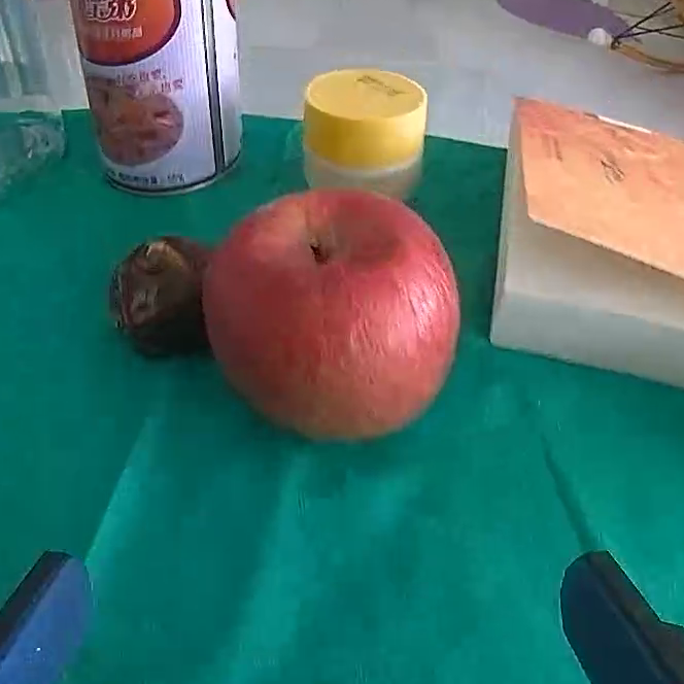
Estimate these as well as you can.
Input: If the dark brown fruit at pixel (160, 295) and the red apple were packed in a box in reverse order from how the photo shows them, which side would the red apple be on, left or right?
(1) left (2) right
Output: 1
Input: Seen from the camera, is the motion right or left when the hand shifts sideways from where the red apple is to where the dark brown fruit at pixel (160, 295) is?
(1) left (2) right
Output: 1
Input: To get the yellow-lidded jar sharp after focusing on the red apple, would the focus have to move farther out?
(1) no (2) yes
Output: 2
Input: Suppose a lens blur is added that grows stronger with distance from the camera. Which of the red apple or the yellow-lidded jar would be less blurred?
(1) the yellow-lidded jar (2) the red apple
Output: 2
